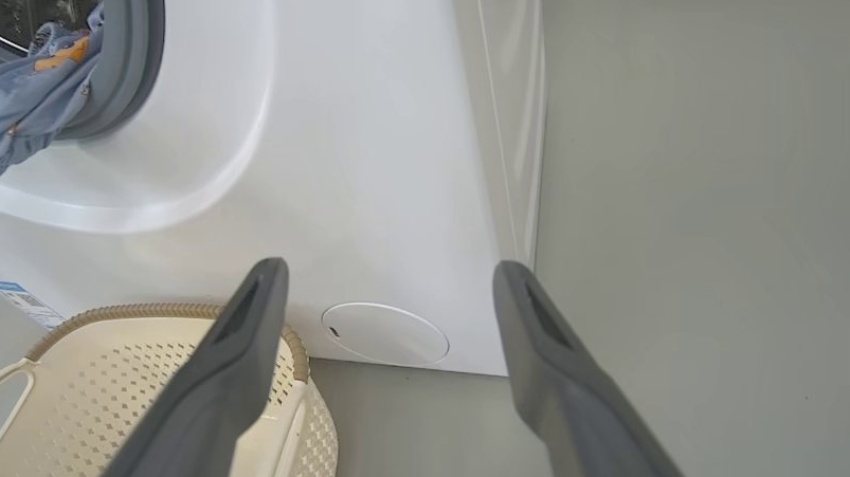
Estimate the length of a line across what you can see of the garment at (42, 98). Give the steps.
Physical size ≈ 4.6 cm
Edge pixels: (12, 61), (63, 125)
Apparent size = √((63 − 12)² + (125 − 61)²) = 82 px
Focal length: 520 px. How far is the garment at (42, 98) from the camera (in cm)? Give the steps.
Distance = focal length × physical size / apparent size = 520 × 4.6 / 82 = 29.2 cm
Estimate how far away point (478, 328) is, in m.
0.377
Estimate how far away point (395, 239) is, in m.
0.318
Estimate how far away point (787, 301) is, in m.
0.410
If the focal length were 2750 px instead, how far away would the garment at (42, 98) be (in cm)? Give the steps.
Distance = focal length × physical size / apparent size = 2750 × 4.6 / 82 = 154.3 cm
